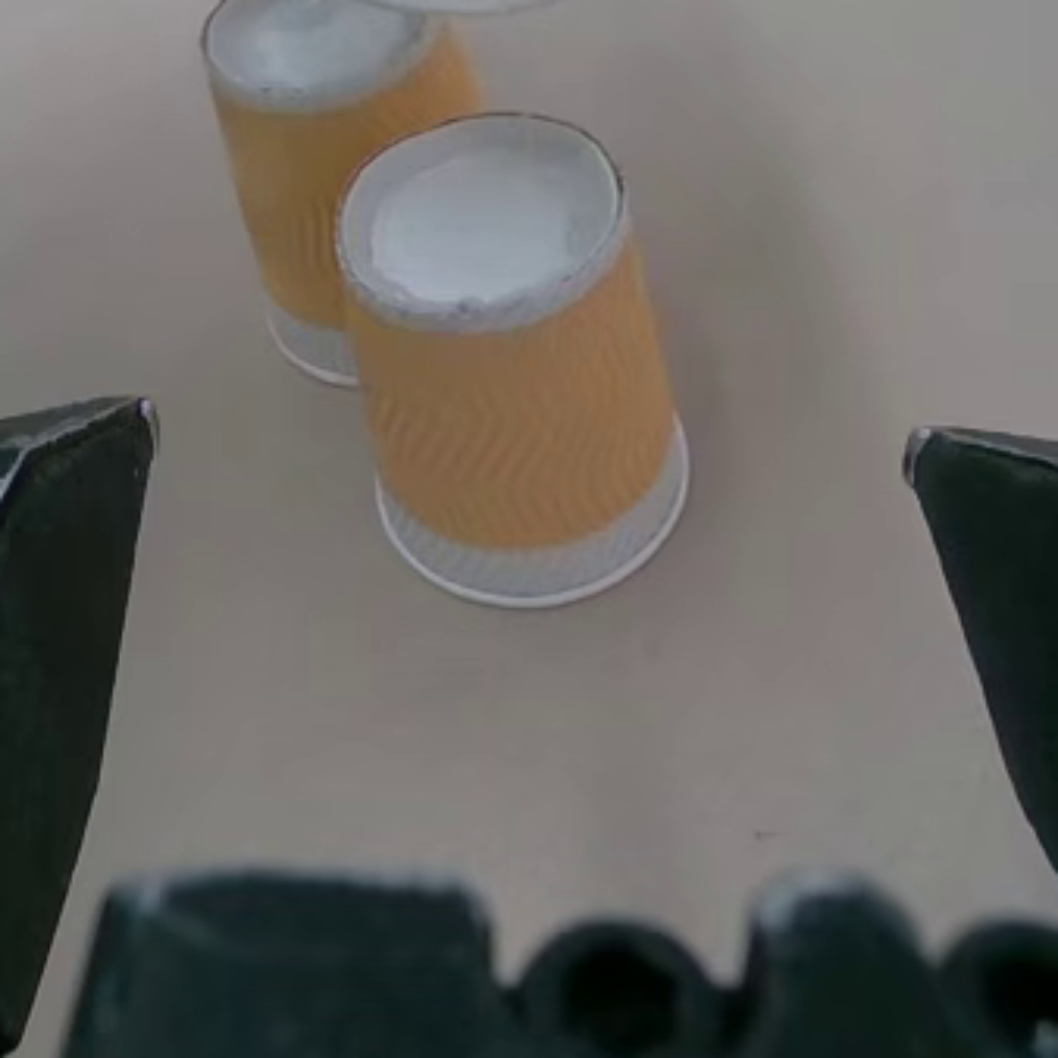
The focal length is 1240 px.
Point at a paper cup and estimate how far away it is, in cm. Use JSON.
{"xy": [533, 458], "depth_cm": 23.0}
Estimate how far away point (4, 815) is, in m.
0.067
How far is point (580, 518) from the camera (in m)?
0.245
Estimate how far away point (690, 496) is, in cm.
27.4
